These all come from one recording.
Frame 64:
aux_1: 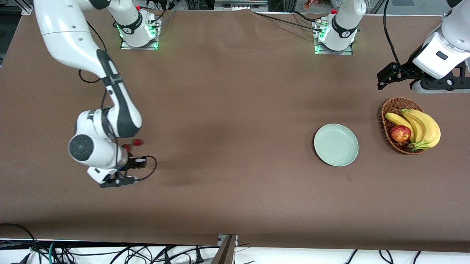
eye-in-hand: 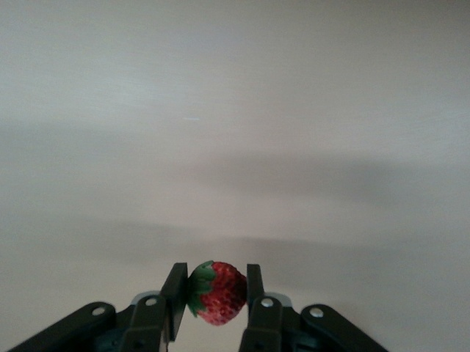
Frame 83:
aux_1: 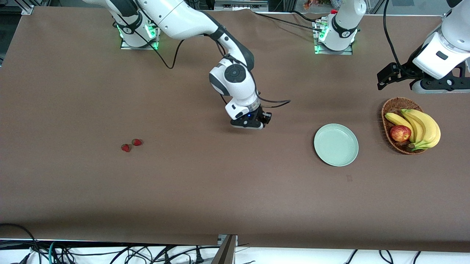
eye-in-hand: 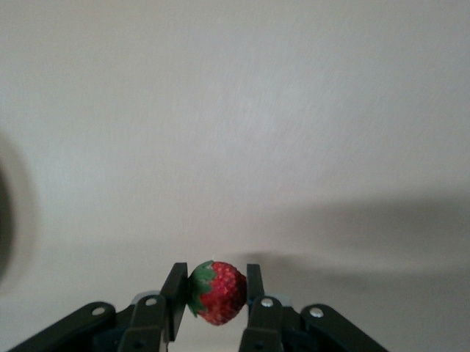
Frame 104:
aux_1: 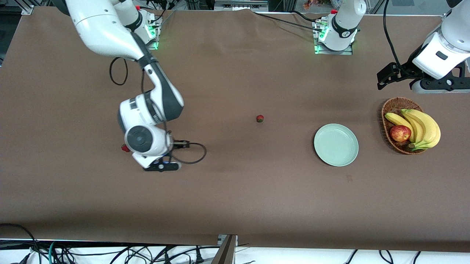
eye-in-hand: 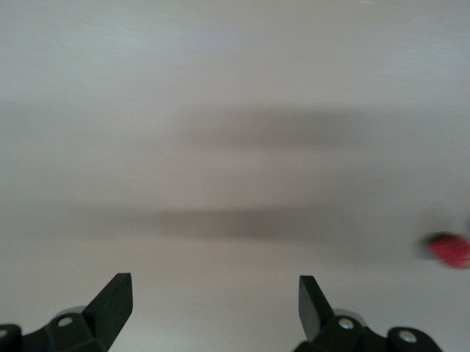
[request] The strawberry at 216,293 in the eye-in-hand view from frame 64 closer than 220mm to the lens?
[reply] Yes.
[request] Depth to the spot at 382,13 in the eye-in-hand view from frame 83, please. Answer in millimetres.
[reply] 173mm.
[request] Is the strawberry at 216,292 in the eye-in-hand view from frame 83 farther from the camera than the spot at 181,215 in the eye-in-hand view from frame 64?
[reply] No.
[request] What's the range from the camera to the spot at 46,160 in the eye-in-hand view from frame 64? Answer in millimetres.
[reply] 224mm.
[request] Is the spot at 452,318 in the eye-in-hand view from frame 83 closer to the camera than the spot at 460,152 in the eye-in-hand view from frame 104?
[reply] Yes.
